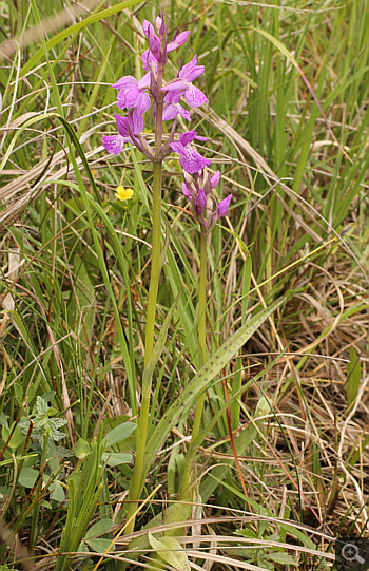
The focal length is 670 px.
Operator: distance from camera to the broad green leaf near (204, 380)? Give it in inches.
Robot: 12.9
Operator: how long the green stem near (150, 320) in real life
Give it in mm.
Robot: 224
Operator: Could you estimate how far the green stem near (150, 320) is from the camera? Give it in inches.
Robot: 12.3
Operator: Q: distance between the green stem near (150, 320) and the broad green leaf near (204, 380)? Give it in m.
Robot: 0.042
